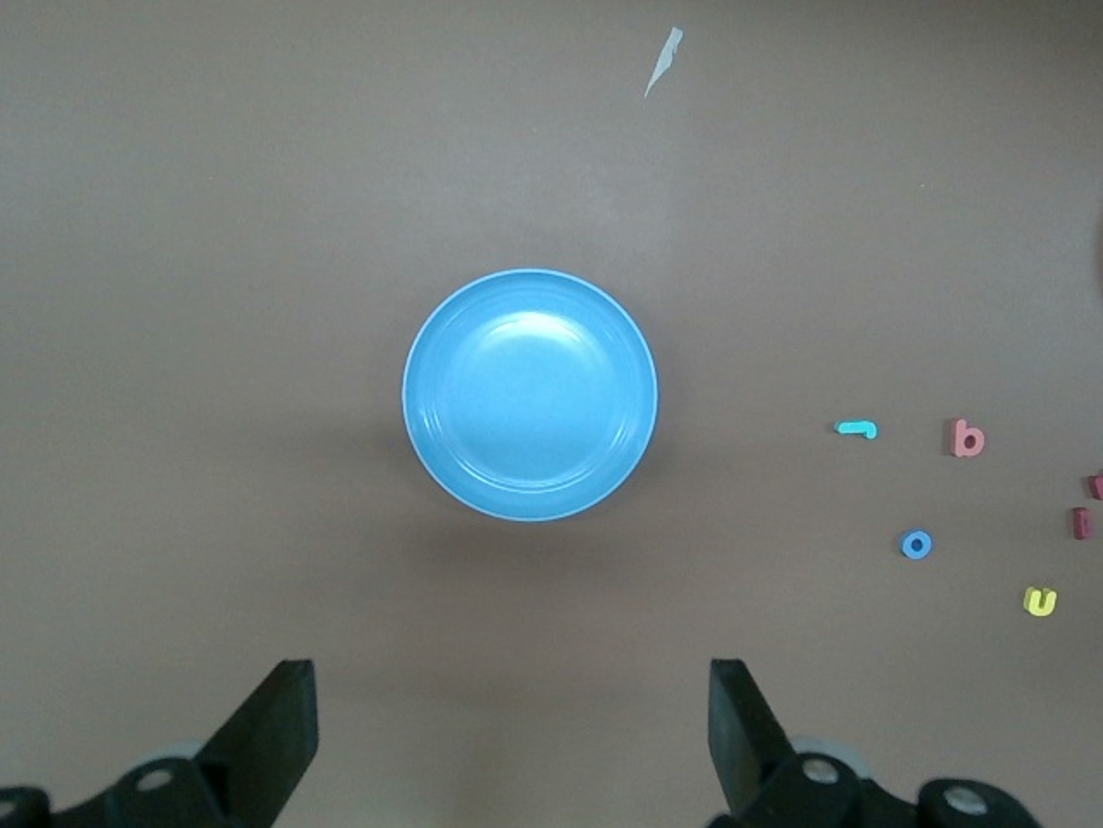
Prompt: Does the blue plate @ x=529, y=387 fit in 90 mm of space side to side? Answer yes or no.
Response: No.

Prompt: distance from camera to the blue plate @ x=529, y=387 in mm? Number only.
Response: 535

